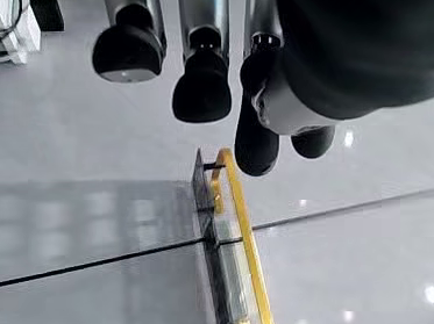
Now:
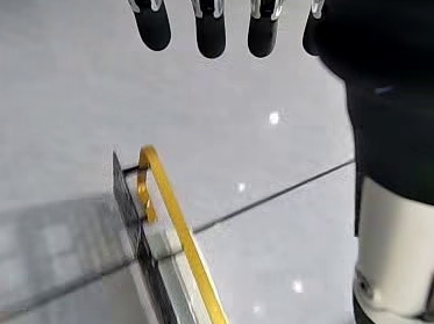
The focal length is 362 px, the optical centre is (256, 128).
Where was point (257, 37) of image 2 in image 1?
moved
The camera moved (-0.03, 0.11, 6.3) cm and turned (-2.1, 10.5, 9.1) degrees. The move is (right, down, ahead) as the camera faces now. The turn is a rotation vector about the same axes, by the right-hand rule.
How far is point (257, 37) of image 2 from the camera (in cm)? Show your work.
Same point in image 1: it moved, so can't triangulate
Estimated depth ≈ 17.4 cm
